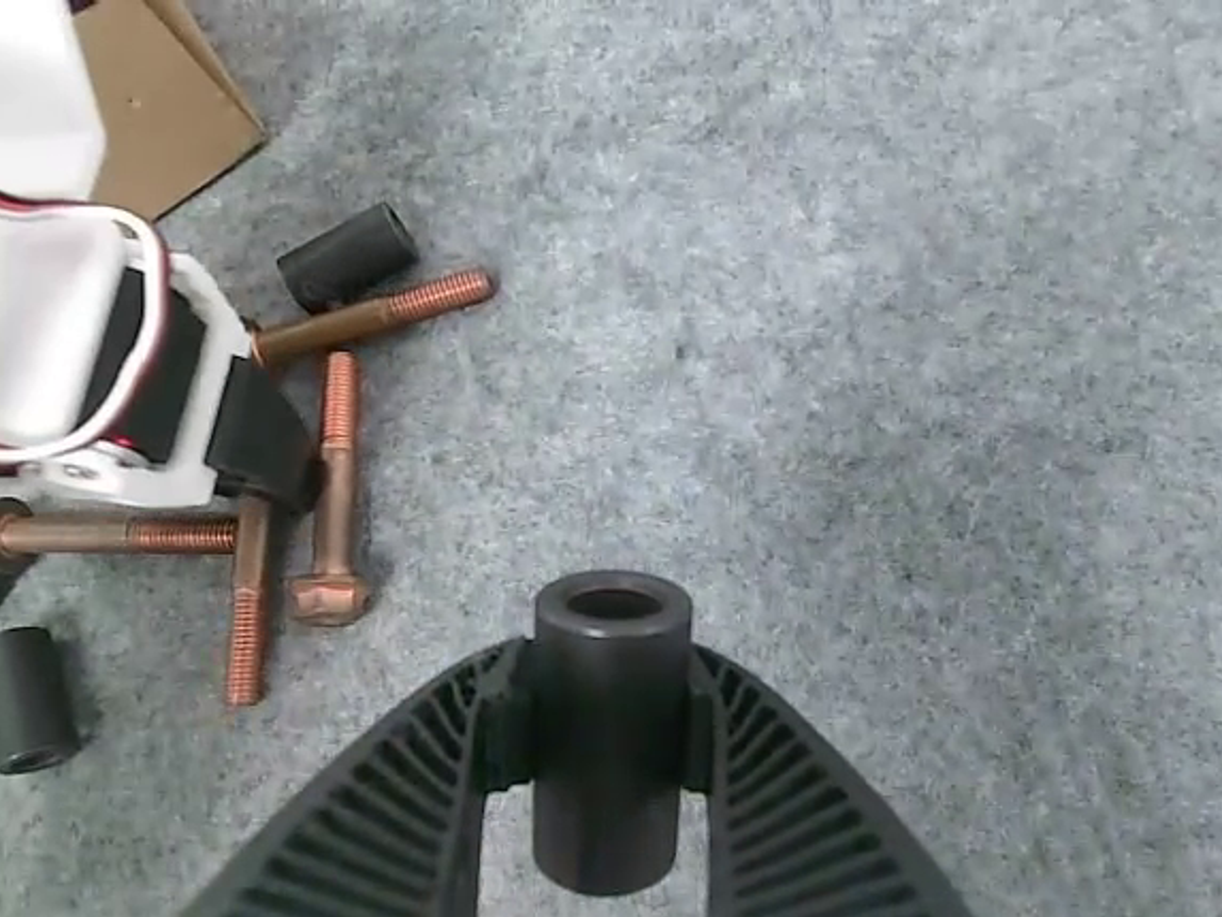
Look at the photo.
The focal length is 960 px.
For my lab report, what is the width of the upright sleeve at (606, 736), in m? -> 0.019 meters
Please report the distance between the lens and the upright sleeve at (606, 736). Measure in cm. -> 10.9 centimeters
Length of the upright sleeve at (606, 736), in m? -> 0.041 meters
